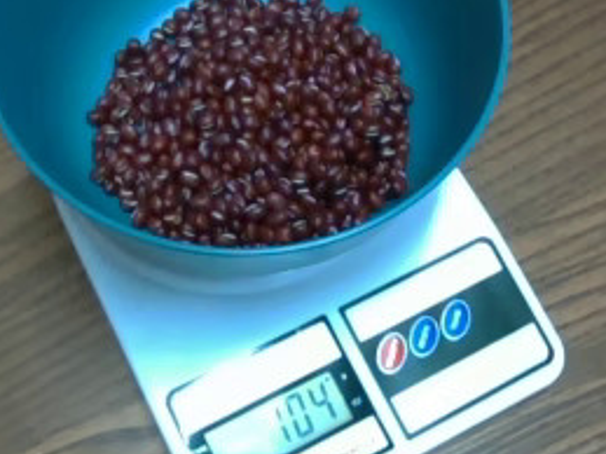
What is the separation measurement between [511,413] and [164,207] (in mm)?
157

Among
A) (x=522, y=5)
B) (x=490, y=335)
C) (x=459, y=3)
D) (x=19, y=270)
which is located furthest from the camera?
(x=522, y=5)

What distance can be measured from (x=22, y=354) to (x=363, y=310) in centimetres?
13.8

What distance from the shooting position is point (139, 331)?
0.285 m

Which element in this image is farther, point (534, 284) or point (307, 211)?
point (534, 284)

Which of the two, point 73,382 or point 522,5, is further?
point 522,5

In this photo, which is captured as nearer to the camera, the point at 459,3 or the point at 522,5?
the point at 459,3

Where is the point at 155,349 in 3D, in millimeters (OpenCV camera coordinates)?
(-56, 46, 283)

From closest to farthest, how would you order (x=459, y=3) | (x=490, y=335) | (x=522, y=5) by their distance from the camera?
(x=459, y=3) → (x=490, y=335) → (x=522, y=5)

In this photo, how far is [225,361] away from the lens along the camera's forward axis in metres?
0.282

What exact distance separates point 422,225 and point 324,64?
7.4 cm

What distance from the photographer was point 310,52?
305 millimetres

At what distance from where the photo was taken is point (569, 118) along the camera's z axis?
35.5 centimetres

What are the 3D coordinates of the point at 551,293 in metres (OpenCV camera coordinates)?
(0.104, 0.028, 0.320)

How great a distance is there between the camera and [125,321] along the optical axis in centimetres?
28.6

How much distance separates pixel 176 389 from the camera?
0.278m

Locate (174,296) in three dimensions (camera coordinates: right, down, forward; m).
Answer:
(-0.049, 0.027, 0.289)

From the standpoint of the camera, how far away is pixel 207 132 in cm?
28.9

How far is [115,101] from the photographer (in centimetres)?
29.8

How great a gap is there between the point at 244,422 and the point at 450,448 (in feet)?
0.270

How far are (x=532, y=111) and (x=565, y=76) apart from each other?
0.026 m

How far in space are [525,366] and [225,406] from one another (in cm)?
11.6

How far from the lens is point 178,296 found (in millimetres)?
289
